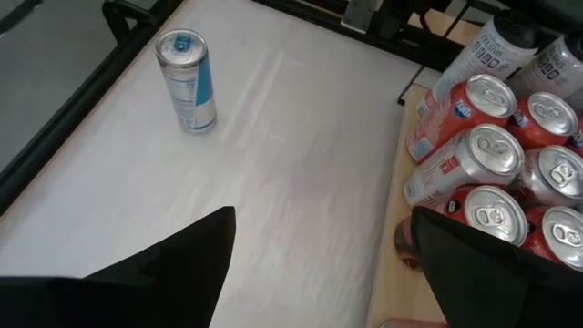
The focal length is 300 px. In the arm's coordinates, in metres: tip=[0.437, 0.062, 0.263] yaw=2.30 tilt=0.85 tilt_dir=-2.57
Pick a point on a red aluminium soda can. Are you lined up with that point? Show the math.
Red aluminium soda can: pixel (553, 241)
Going straight down, the gripper lands at: (265, 289)
Error right in the image ≈ 0.225 m
Error up in the image ≈ 0.023 m
Image right, in the arm's axes = (cos(yaw), sin(yaw)) = (cos(2.30), sin(2.30)) = (-0.666, 0.746)
Image up, in the arm's axes = (-sin(yaw), cos(yaw)) = (-0.746, -0.666)
Move = error right × image right + error up × image up = 0.225 × (-0.666, 0.746) + 0.023 × (-0.746, -0.666) = (-0.167, 0.153) m
Target = tip + move = (0.437, 0.062) + (-0.167, 0.153) = (0.270, 0.215) m
Distance to move = √((-0.167)² + 0.153²) = 0.226 m
Lined up (within 0.02 m)? 0.226 ≥ 0.02, so no
